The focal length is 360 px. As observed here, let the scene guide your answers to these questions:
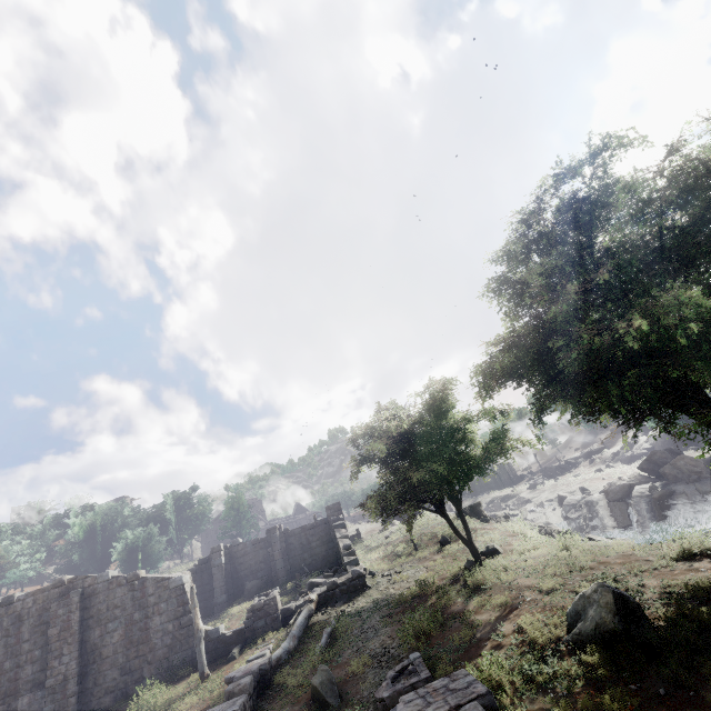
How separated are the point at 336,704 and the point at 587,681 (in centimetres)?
697

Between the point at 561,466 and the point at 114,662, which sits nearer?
the point at 114,662

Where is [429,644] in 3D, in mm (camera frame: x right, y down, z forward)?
(2403, 9413, 11562)

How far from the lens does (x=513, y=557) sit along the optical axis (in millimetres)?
17094

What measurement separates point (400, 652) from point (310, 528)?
18175 mm

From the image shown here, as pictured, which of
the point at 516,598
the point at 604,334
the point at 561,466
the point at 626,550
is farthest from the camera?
the point at 561,466

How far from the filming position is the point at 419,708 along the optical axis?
5562 millimetres

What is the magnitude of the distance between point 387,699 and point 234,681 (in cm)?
644

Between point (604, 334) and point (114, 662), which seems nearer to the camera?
point (604, 334)

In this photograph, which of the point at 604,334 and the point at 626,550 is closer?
the point at 604,334

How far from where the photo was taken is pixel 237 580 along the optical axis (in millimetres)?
26812

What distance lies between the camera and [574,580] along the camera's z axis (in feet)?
40.4

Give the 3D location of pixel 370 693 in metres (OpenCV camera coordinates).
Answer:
(0.44, 9.87, 10.38)

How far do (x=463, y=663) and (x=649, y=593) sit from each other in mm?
5524

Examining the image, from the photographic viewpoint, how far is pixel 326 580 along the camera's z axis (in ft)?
65.5

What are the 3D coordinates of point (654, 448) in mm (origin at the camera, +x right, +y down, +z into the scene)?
(52031, 16121, 61781)

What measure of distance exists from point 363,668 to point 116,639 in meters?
14.0

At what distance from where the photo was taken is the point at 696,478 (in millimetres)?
35438

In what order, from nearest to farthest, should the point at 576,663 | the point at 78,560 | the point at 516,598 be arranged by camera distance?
the point at 576,663, the point at 516,598, the point at 78,560

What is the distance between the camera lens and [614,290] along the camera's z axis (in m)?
9.34

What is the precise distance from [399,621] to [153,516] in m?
57.0

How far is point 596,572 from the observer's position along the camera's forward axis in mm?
12461

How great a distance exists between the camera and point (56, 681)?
16328 millimetres
